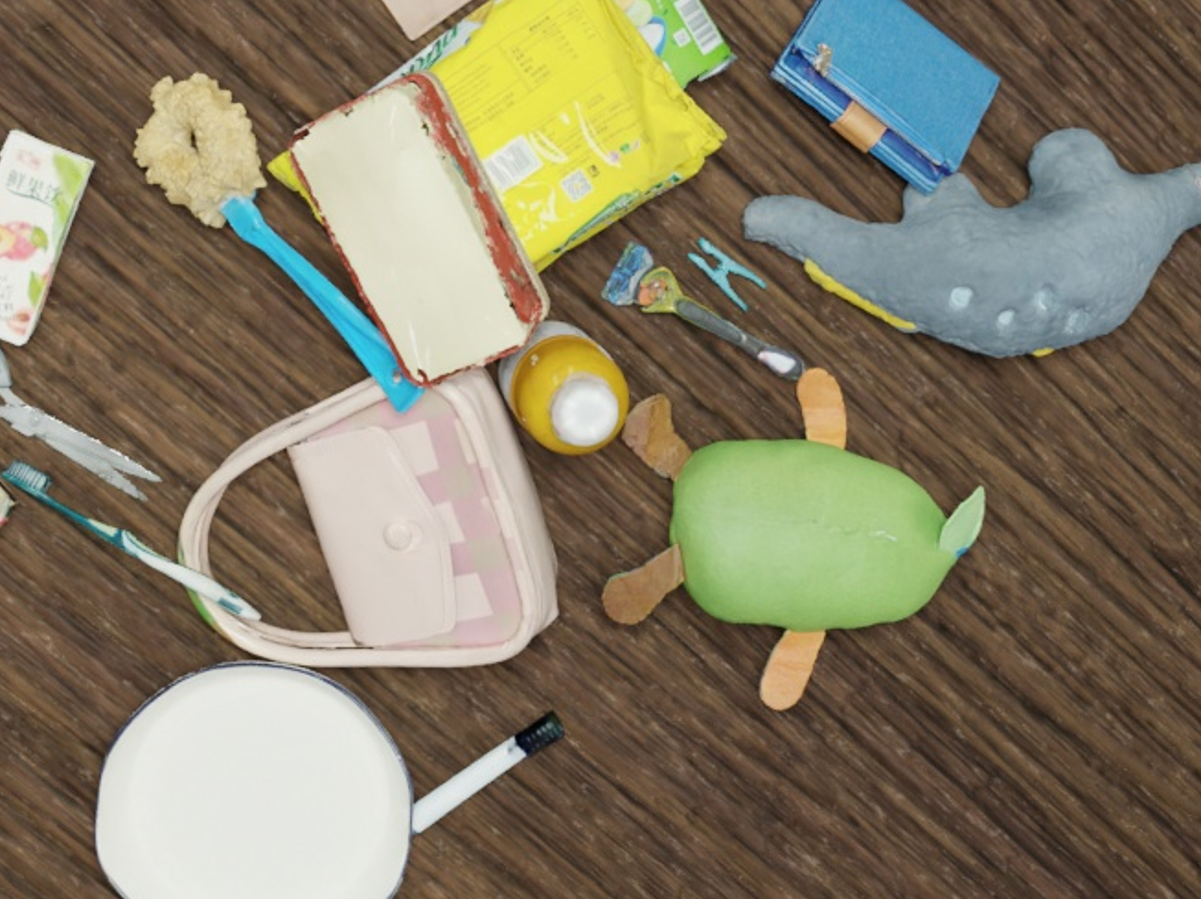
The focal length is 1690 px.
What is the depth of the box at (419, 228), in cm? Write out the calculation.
Opposite edges: (355, 99), (489, 363)
Real size across the line of sight: about 17.1 cm
Size in pixels = sqrt((489 - 355)^2 + (363 - 99)^2) = 296 px
Depth = focal length * real size / size in pixels = 1690 * 17.1 / 296 = 97.6 cm
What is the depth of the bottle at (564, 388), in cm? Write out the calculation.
Opposite edges: (524, 350), (614, 439)
Real size across the line of sight: about 7.7 cm
Size in pixels = sqrt((614 - 524)^2 + (439 - 350)^2) = 127 px
Depth = focal length * real size / size in pixels = 1690 * 7.7 / 127 = 102.5 cm
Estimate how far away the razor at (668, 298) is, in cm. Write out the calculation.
Opposite edges: (610, 272), (805, 370)
Real size across the line of sight: about 14.2 cm
Size in pixels = sqrt((805 - 610)^2 + (370 - 272)^2) = 218 px
Depth = focal length * real size / size in pixels = 1690 * 14.2 / 218 = 110.1 cm
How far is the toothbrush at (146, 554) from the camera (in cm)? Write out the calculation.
Opposite edges: (7, 466), (255, 620)
Real size across the line of sight: about 18.6 cm
Size in pixels = sqrt((255 - 7)^2 + (620 - 466)^2) = 292 px
Depth = focal length * real size / size in pixels = 1690 * 18.6 / 292 = 107.7 cm
